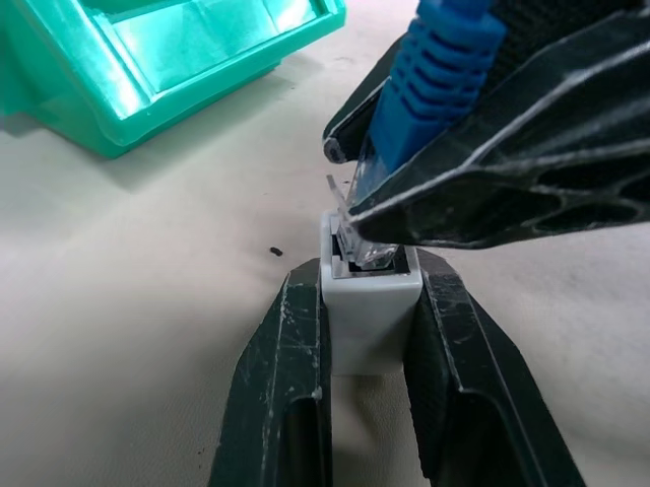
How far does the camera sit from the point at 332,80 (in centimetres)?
18.2

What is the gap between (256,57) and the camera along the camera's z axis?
135 mm

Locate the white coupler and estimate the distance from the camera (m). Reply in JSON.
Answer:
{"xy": [368, 309], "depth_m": 0.073}

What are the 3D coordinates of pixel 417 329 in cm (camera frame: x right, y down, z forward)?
(1.7, 1.5, 7.3)

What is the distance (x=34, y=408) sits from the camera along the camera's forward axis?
0.251 ft

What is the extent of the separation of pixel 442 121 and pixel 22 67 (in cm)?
12.1

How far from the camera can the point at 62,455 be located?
7.2cm

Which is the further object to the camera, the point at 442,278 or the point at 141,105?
the point at 141,105

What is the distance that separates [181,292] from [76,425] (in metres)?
0.03

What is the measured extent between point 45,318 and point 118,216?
3.4cm

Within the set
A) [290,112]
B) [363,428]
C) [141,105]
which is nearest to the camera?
[363,428]

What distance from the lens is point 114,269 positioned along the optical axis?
101 millimetres

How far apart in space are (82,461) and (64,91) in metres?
0.09

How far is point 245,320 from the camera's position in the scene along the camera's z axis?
0.09 meters

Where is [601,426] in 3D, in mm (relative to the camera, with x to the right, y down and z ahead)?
(58, 38, 83)

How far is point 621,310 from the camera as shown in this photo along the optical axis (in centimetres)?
10.6

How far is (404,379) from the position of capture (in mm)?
85

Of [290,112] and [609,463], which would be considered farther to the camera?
[290,112]
